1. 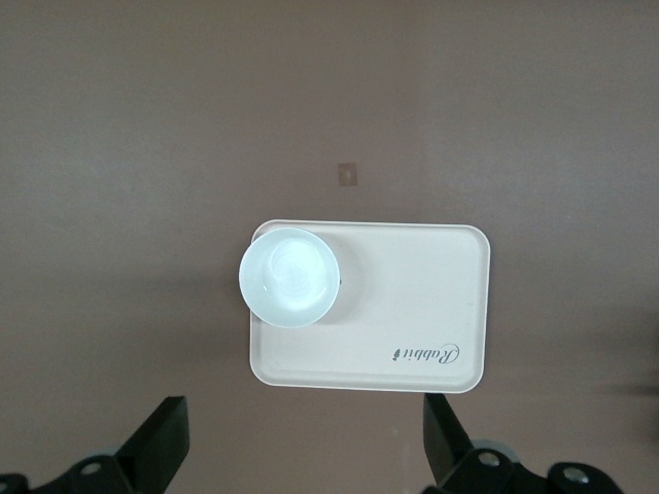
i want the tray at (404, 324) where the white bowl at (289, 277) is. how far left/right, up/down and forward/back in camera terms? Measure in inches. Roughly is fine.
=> Left by 6 in, up by 2 in, back by 1 in
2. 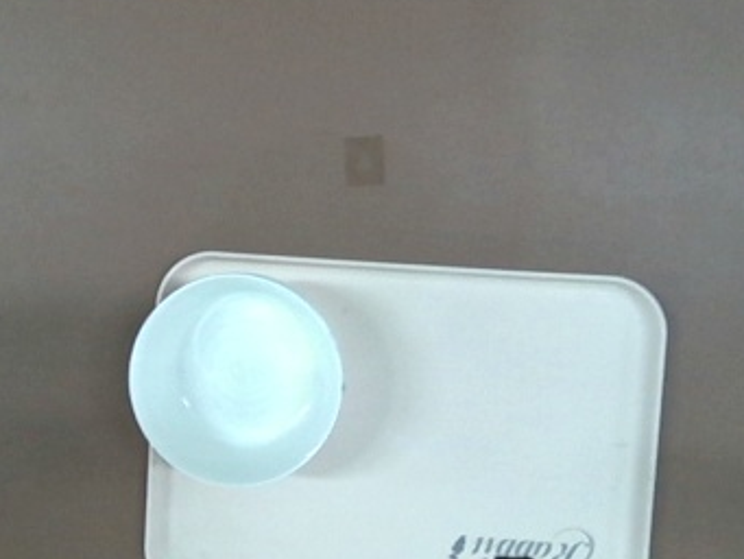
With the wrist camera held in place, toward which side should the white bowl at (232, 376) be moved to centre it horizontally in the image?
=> Right
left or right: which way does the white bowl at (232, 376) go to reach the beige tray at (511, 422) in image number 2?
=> Right
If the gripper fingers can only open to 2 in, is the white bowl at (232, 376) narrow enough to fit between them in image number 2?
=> No
